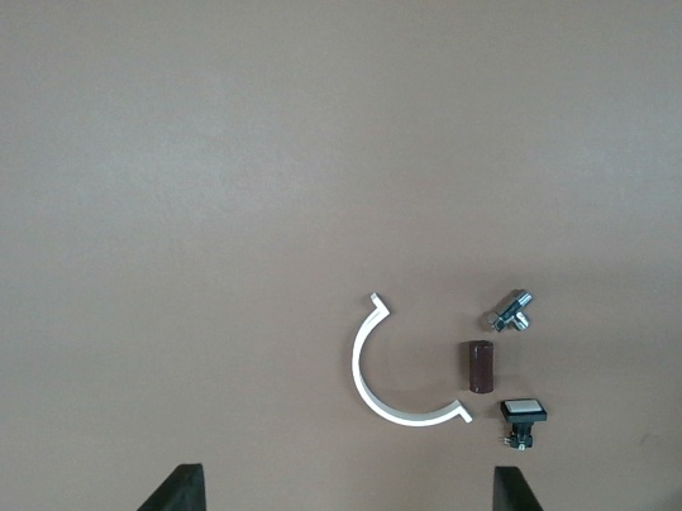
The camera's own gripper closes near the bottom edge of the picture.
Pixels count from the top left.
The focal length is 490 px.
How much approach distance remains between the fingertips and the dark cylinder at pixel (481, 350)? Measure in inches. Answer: 16.8
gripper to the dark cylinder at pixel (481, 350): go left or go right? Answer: right
